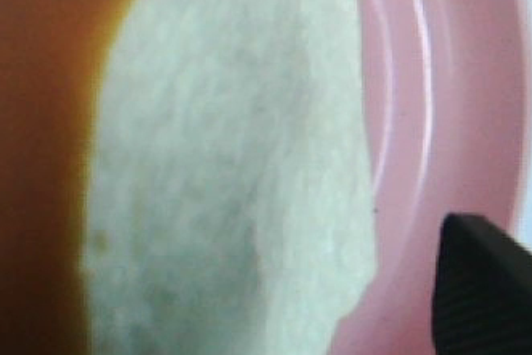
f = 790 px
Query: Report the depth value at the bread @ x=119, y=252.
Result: about 8.4 cm
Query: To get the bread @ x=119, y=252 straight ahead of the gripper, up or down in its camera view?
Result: up
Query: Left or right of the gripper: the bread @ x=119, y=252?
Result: left
